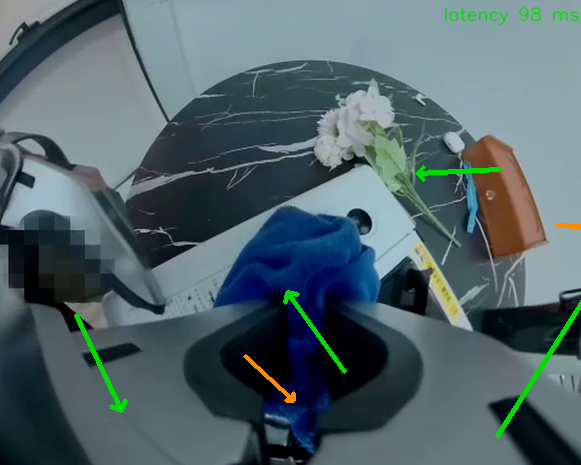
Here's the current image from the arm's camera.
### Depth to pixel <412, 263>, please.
0.132m

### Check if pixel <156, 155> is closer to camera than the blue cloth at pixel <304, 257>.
No

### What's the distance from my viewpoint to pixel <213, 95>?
0.274m

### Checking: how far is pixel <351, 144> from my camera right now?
0.205m

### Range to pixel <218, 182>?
0.230m

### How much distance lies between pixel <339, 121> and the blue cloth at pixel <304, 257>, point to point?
0.185m

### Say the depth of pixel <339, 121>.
0.194m

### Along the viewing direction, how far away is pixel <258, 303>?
0.095m

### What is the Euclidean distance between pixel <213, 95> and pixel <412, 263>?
0.399m

